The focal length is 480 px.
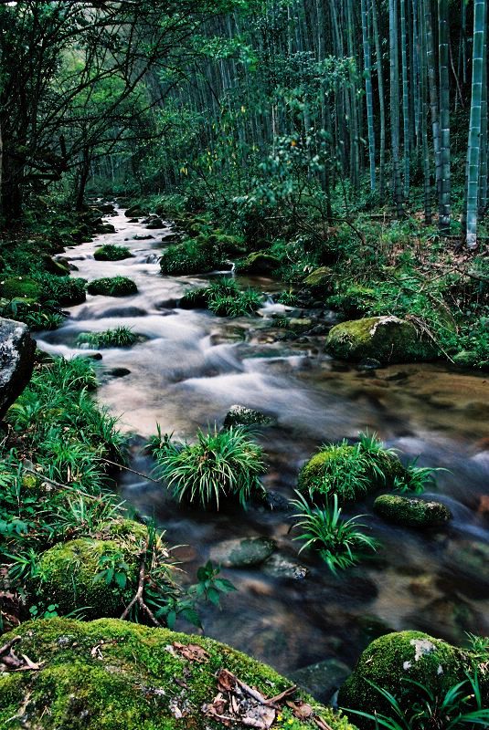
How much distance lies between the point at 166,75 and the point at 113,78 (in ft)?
44.2

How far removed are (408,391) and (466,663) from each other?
4.12m

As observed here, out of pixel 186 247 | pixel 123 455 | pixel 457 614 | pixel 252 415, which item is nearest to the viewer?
pixel 457 614

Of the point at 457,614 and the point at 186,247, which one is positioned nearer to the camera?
the point at 457,614

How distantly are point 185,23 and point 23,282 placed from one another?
5.77 meters

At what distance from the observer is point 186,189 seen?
1950cm

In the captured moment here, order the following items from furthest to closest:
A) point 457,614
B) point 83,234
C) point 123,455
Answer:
point 83,234, point 123,455, point 457,614

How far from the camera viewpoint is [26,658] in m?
1.54

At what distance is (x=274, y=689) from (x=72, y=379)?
4.63 meters

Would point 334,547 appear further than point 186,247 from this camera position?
No

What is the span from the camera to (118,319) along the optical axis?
8.94 meters

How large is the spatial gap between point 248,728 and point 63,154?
11896mm

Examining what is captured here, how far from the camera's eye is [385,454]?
4312 millimetres

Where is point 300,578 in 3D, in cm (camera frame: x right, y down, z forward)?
(38, 145, 322)

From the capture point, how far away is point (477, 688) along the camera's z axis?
2010 millimetres

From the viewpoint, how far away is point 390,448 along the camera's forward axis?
476 centimetres

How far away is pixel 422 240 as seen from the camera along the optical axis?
30.2 ft

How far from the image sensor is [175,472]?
13.4 feet

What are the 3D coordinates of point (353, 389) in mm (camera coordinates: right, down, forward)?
(1410, 314, 6164)

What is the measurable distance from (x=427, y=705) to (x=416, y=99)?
53.7ft

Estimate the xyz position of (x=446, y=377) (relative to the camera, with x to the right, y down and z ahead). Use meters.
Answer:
(2.67, 0.16, 6.29)

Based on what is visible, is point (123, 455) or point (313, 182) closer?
point (123, 455)

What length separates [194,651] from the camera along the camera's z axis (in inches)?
66.6
